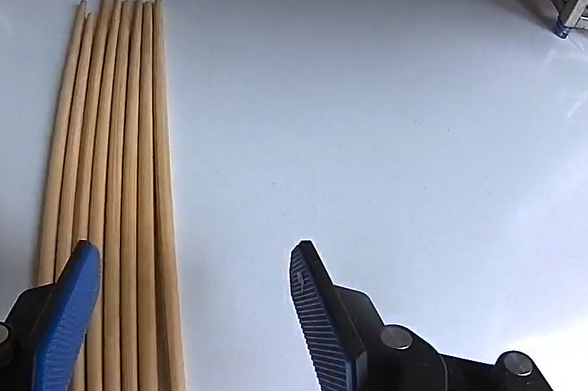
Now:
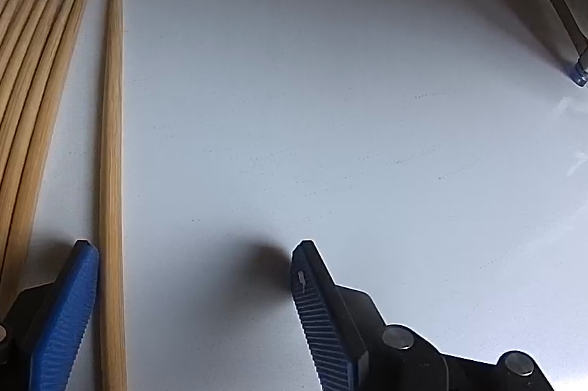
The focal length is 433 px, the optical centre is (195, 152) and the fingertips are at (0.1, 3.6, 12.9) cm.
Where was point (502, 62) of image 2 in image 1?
[489, 30]
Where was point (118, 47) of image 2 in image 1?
[162, 70]
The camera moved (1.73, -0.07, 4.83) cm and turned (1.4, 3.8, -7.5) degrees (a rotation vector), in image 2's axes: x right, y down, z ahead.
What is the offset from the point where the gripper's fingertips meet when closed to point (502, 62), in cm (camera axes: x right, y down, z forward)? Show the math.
Same point in image 1: (489, 30)
Lens distortion: too large to triangulate
Estimated depth ≈ 17.1 cm
Right of the camera ≈ 15.2 cm
Down from the camera ≈ -4.5 cm
From the fingertips = (right, down, depth) - fingertips = (15.2, -4.5, 17.1) - (0.1, 3.6, 12.9) = (15.1, -8.1, 4.2) cm
Is that point where the fingertips would close? no
